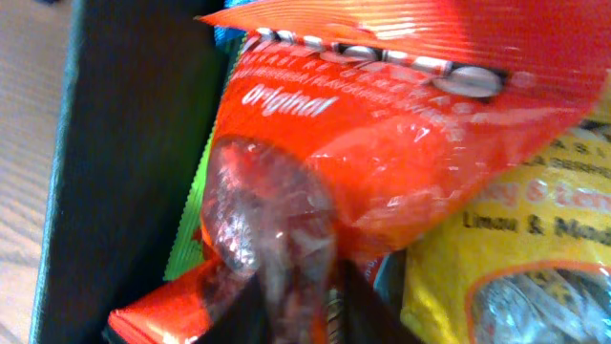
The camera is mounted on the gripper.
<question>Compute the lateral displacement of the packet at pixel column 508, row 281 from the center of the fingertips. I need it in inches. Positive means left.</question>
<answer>-2.2</answer>
